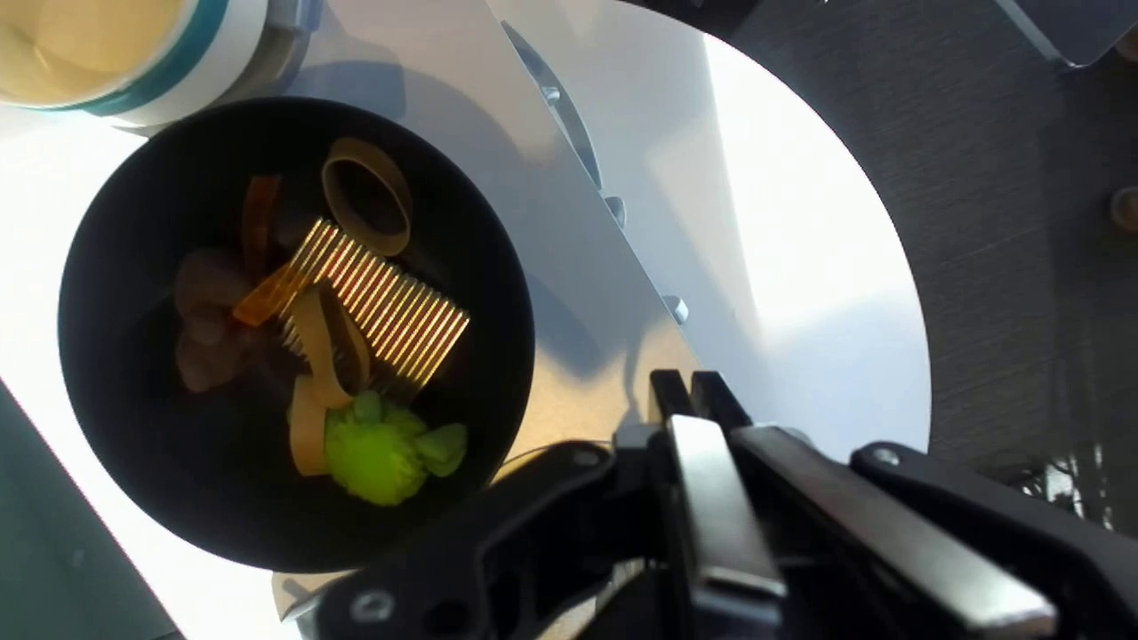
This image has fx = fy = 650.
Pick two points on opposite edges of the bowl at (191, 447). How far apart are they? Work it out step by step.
Physical size ≈ 16.6 cm
Edge pixels: (94, 451), (489, 206)
Apparent size = √((489 − 94)² + (451 − 206)²) = 465 px
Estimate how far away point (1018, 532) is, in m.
0.103
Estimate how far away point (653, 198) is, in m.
0.762
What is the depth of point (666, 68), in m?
0.745
